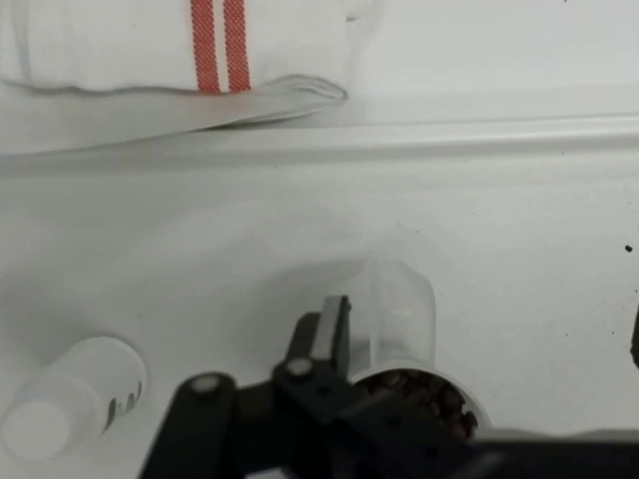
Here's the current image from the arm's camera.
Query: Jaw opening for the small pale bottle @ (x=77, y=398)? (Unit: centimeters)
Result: 4.0 cm
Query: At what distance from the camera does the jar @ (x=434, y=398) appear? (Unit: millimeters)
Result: 227 mm
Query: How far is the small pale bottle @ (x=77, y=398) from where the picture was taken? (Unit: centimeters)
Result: 22.0 cm
